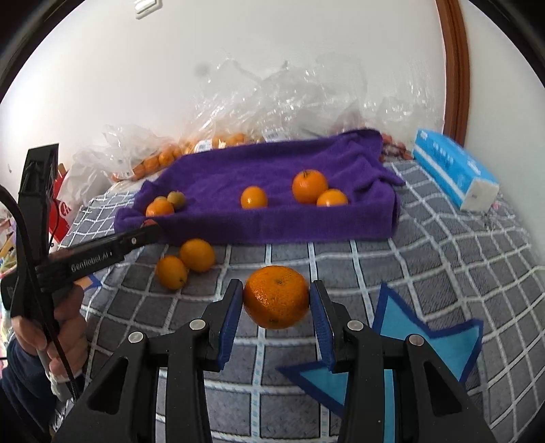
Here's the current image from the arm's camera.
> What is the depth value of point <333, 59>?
I'd estimate 23.6 centimetres.
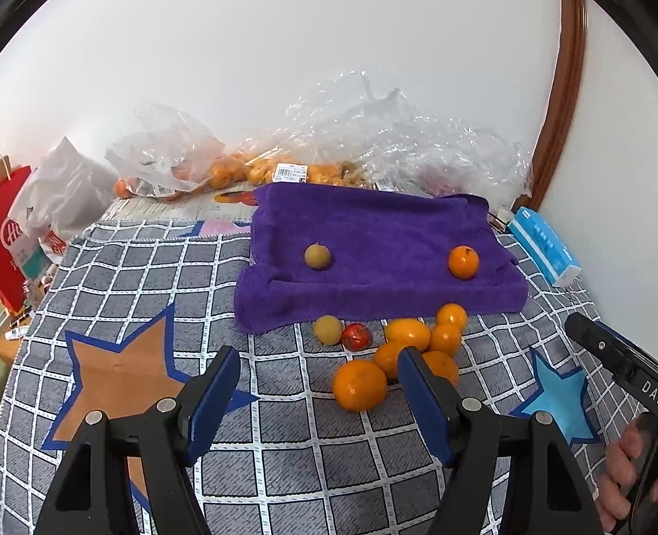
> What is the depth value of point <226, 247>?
I'd estimate 29.9 centimetres.
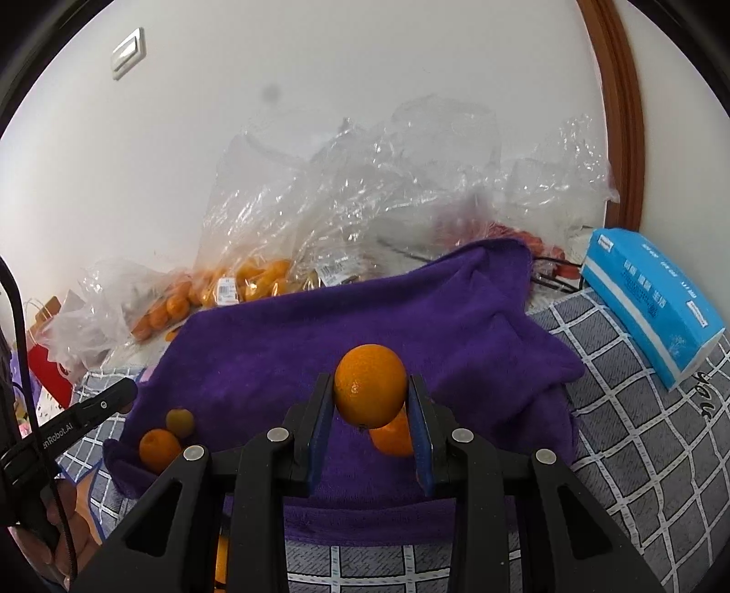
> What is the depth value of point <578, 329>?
I'd estimate 19.3 centimetres.
